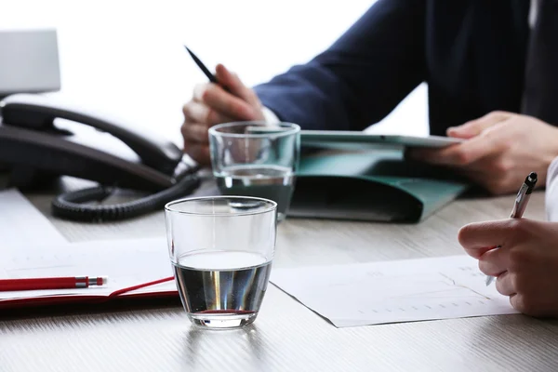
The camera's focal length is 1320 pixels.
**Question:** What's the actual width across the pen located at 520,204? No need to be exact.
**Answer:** 1 centimeter.

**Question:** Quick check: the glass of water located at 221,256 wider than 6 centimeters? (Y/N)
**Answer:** Y.

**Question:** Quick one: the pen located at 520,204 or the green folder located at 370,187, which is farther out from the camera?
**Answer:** The green folder.

